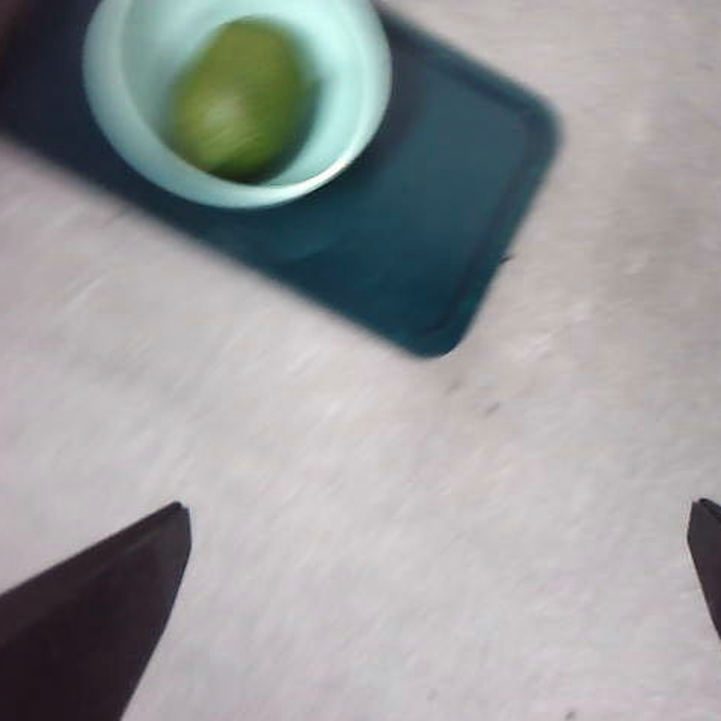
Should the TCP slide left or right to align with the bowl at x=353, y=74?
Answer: Left
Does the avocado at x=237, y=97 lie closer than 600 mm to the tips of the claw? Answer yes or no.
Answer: Yes
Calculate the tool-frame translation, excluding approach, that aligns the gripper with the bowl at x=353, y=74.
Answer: 41 mm left, 81 mm up
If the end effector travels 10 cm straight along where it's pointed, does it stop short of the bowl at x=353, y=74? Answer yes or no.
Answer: Yes
